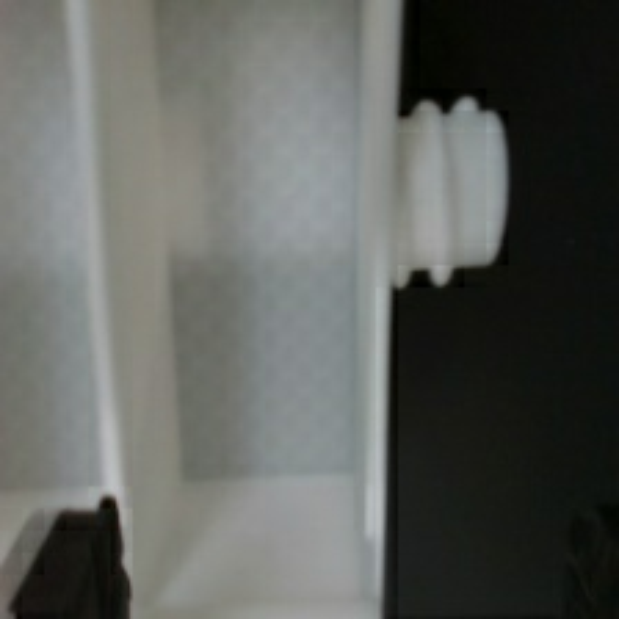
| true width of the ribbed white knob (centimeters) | 2.3 |
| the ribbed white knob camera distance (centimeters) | 9.5 |
